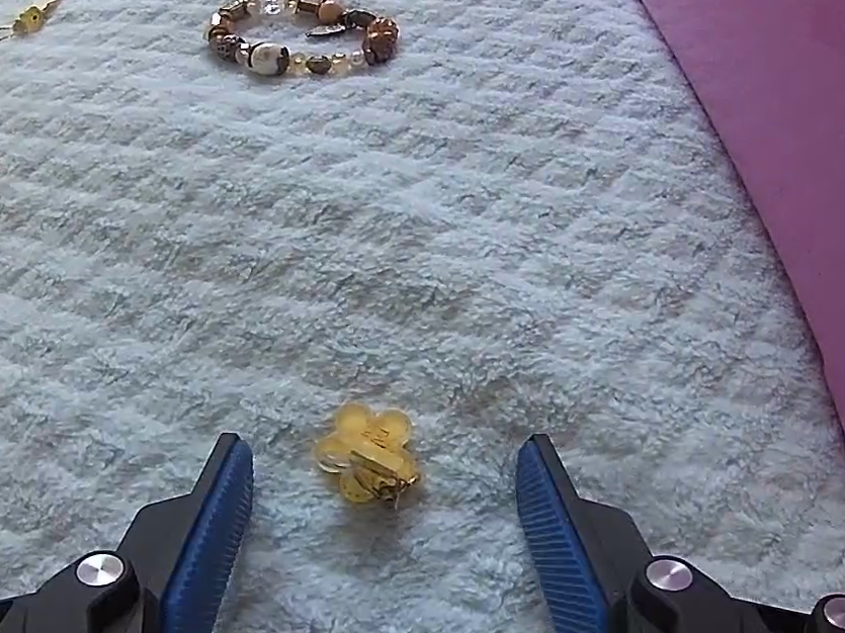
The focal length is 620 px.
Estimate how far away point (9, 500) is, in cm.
11.7
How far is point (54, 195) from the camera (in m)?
0.169
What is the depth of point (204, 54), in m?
0.211
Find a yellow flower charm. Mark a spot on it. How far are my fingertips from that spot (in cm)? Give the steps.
Where the fingertips would meet: pixel (387, 481), depth ≈ 12.9 cm
Yellow flower charm: pixel (363, 448), depth ≈ 11.8 cm
Forward = object depth − fingertip depth = 11.8 − 12.9 = -1.1 cm
Right of the fingertips ≈ -0.5 cm
Down from the fingertips ≈ -1.0 cm
Total distance = √(forward² + right² + down²) = √((-1.1)² + (-0.5)² + (-1.0)²) = 1.6 cm
